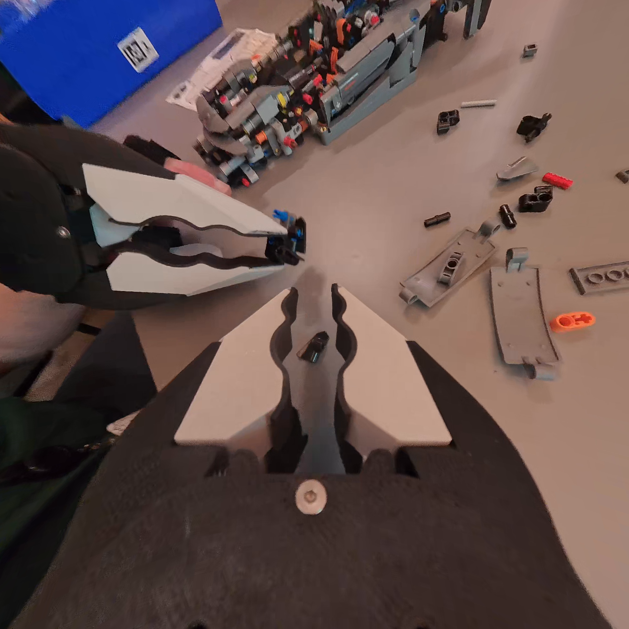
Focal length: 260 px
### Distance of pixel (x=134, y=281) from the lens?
Looks like 6.1 in.

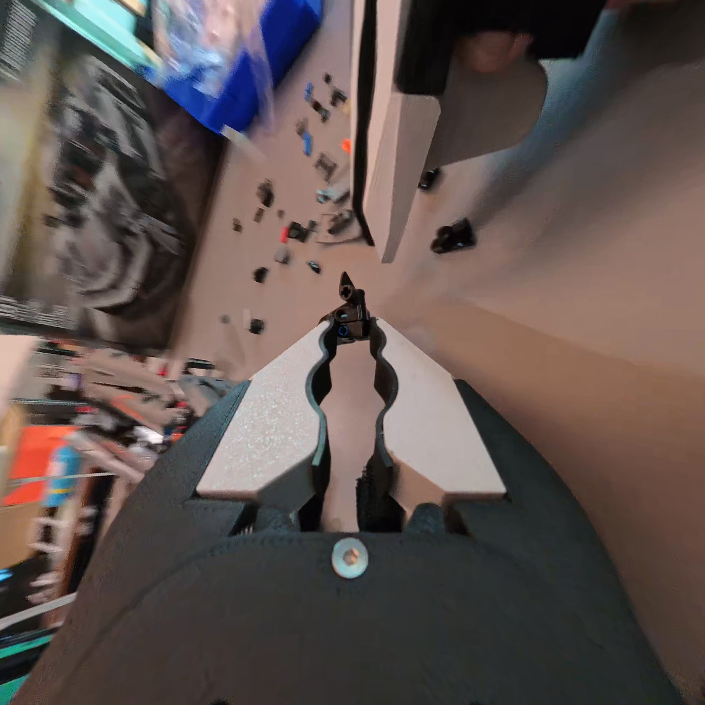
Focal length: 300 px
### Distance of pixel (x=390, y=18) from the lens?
Looks like 3.1 in.

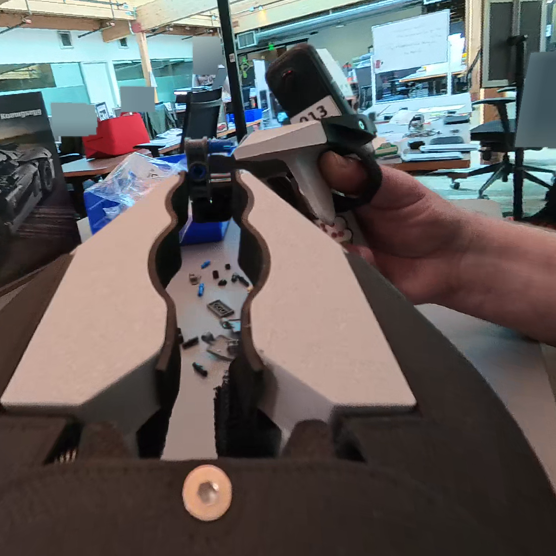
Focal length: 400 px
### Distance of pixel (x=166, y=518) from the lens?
Looks like 2.0 in.

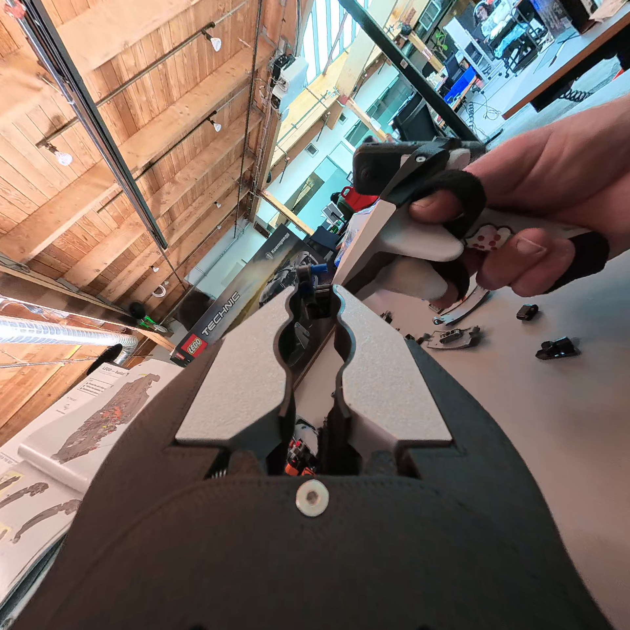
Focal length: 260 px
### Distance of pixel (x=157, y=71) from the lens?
Looks like 115.1 in.

